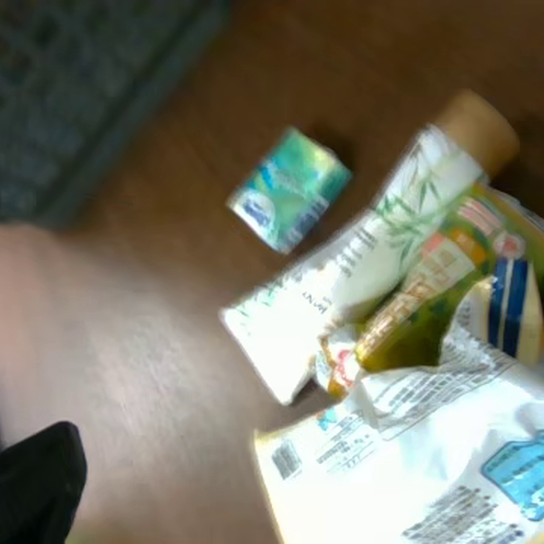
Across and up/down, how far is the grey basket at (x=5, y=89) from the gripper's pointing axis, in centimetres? 26.4 centimetres left, 4.0 centimetres up
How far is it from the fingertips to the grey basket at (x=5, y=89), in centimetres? About 44.3 centimetres
